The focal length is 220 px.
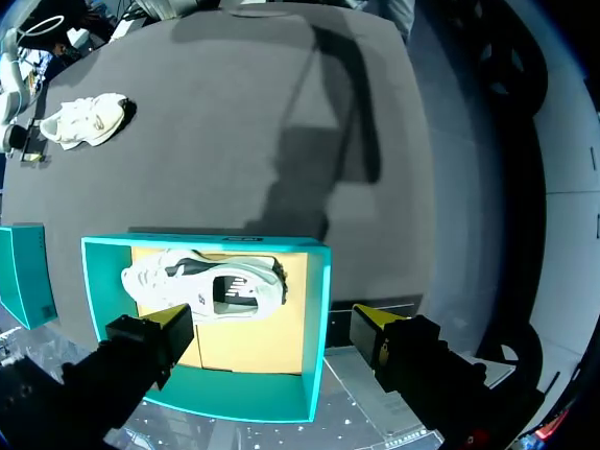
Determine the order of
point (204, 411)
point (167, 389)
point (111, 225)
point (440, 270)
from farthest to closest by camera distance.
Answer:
point (440, 270)
point (111, 225)
point (167, 389)
point (204, 411)

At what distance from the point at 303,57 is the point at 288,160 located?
0.25 meters

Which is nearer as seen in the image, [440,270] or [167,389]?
[167,389]

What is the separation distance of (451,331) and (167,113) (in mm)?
850

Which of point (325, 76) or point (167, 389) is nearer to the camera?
point (167, 389)

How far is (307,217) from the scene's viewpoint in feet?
1.27

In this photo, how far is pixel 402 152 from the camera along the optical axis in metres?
0.40

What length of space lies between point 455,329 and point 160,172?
0.79 meters

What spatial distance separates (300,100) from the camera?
379mm

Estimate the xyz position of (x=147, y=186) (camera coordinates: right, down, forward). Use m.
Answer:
(-0.296, -0.078, 0.354)

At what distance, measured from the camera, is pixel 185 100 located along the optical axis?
1.167ft

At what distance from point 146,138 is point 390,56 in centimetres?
59.7

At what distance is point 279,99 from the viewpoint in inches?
14.77

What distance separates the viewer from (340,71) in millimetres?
385

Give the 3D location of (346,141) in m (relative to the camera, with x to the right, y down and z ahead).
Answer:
(0.090, -0.157, 0.391)

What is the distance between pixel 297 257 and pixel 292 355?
0.20 metres

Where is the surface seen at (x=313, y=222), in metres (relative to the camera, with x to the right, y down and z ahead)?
(0.024, -0.004, 0.388)

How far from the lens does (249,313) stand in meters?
0.28

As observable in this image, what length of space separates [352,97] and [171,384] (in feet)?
2.22

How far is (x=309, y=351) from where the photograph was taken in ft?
1.07

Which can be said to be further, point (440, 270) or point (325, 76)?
point (440, 270)

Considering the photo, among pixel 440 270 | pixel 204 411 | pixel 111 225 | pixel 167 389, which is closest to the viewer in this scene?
pixel 204 411

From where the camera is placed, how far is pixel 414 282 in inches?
16.30
